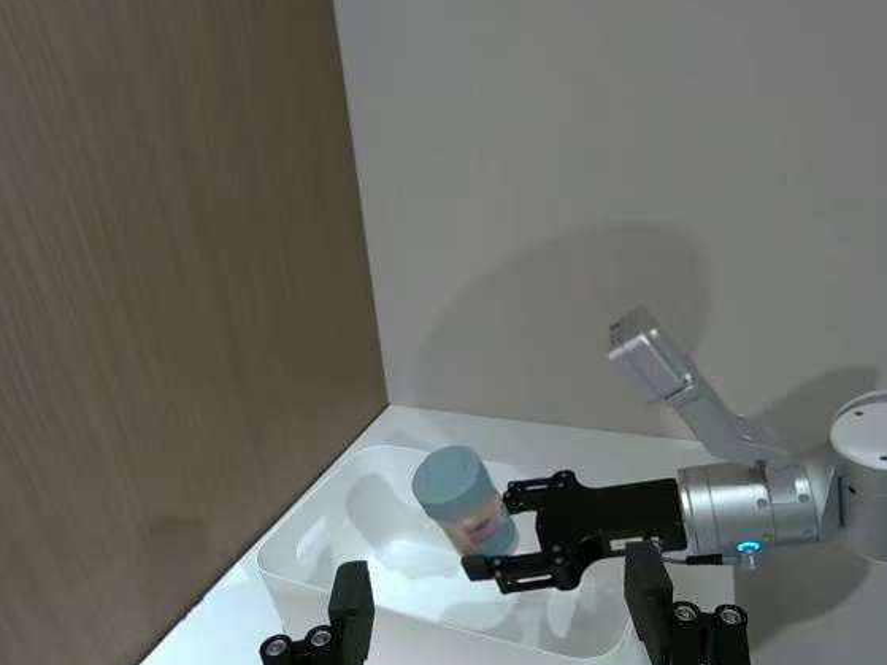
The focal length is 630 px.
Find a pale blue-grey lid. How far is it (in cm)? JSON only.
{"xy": [454, 486], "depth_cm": 40.4}
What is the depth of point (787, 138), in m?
0.640
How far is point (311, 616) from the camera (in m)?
0.495
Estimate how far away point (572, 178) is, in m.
0.728
